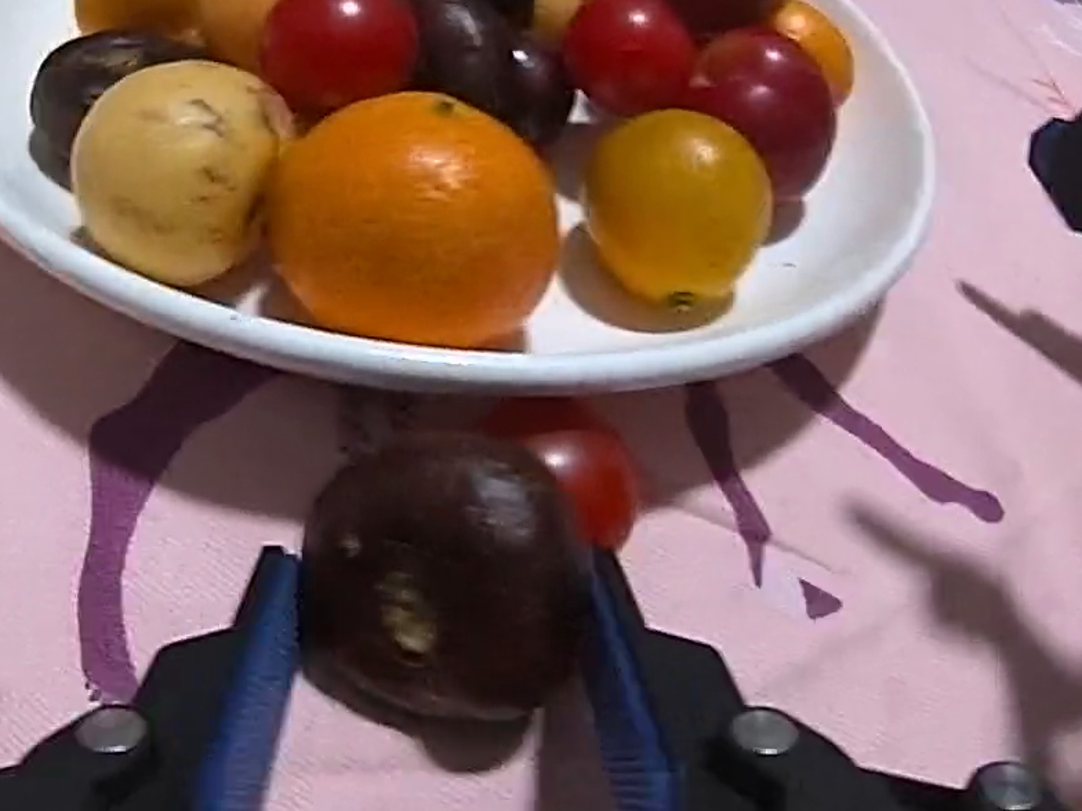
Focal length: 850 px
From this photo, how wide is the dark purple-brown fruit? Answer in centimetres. ~3.8 cm
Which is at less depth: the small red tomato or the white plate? the small red tomato
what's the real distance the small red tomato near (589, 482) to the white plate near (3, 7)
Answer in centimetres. ~18.2 cm
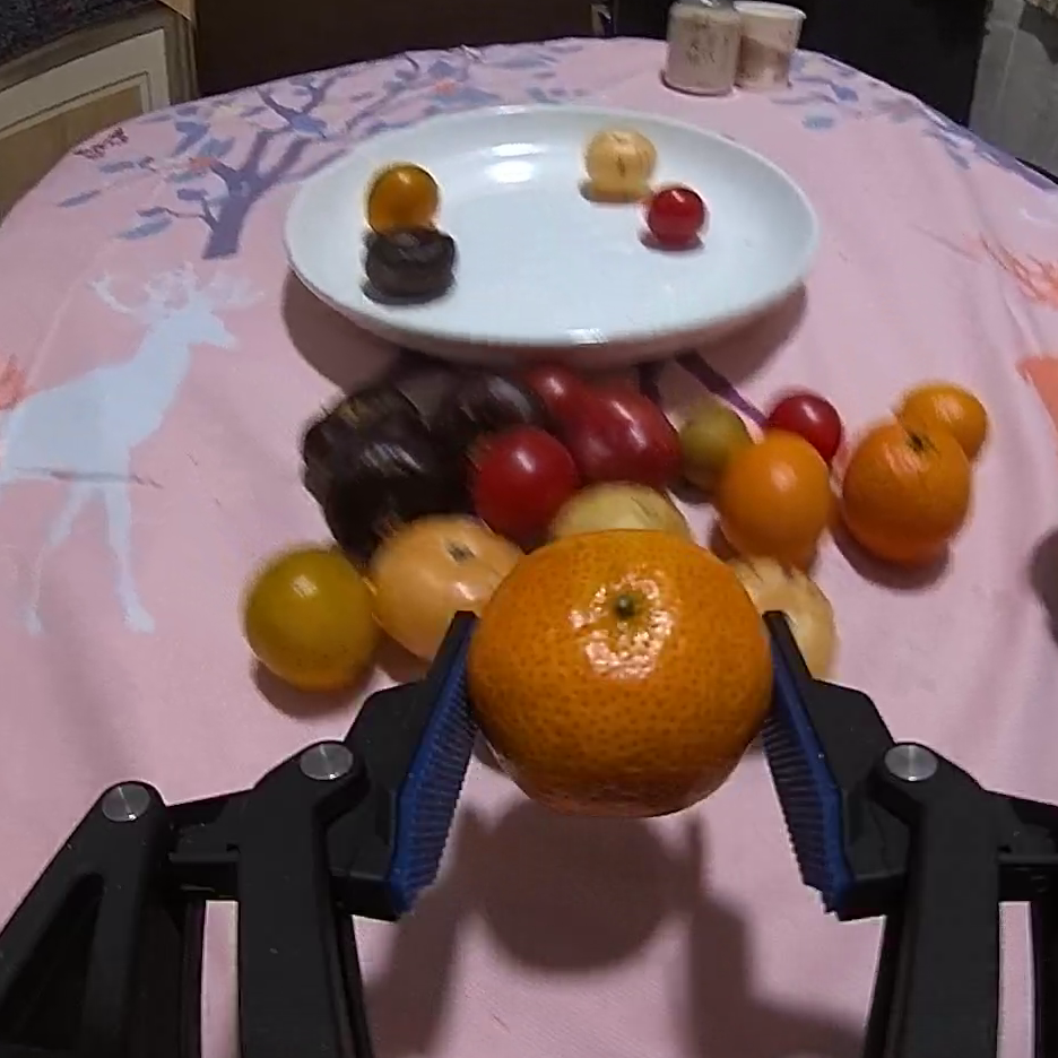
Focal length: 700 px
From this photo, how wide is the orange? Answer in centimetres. ~4.4 cm
